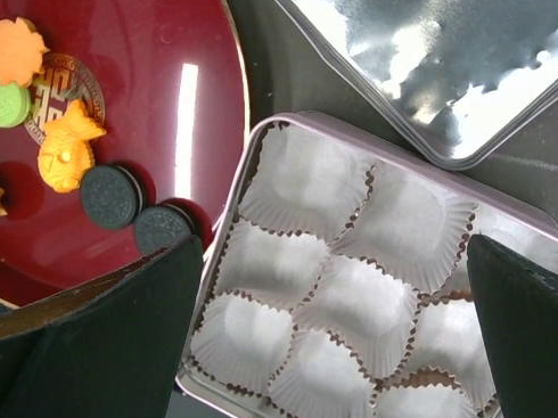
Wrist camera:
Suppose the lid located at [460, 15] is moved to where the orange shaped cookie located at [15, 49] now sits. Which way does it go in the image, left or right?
Left

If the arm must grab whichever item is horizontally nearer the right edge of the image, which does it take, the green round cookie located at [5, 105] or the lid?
The lid

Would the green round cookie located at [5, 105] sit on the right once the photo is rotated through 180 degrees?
Yes

